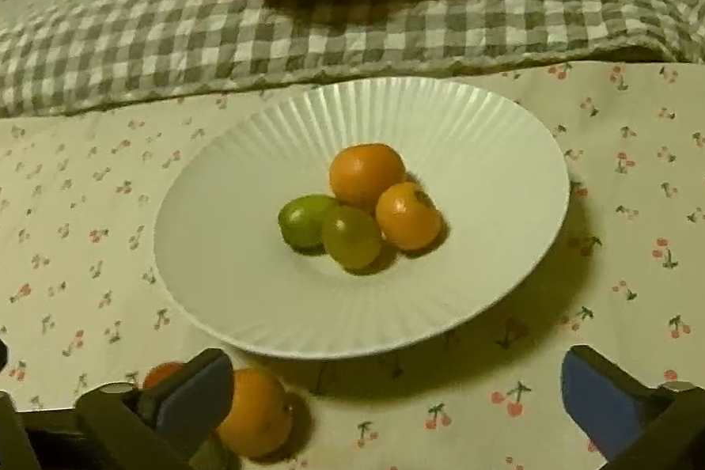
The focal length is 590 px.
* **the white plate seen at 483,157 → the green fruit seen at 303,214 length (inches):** 4
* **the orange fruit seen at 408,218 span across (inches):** 1
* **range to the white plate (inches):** 13
